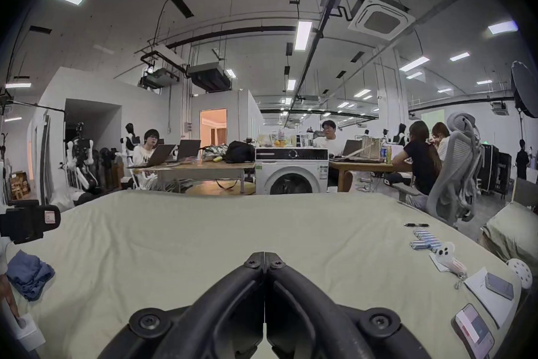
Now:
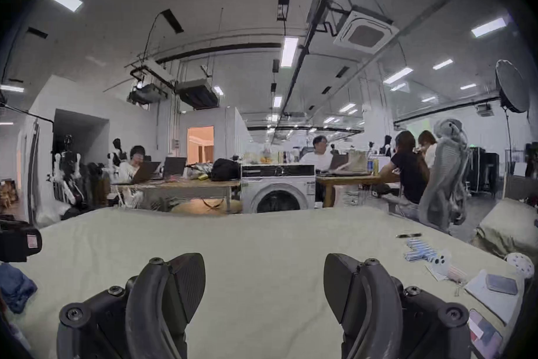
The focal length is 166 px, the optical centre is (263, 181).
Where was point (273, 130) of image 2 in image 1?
[286, 113]
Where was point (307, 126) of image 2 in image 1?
[321, 110]
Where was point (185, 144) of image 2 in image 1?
[198, 127]
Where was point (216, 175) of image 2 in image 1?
[231, 157]
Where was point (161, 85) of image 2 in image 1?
[173, 70]
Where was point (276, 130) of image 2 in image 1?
[289, 113]
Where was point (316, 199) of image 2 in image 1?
[329, 184]
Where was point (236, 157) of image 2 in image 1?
[249, 140]
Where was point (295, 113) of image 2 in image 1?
[309, 97]
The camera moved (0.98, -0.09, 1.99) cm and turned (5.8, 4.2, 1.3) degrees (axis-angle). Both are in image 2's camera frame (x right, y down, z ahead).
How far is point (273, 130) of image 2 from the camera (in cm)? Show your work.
In image 1: (286, 113)
Lens distortion: small
Without the rotation = (286, 113) rotated by (-5.8, -4.2, -1.3) degrees = (272, 132)
Disparity in y = 132 - 130 = 2 px, too small to triangulate
Estimated depth ≈ 797.9 cm
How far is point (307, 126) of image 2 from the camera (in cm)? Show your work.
In image 1: (321, 110)
Lens distortion: too large to triangulate
Estimated depth ≈ 812.1 cm
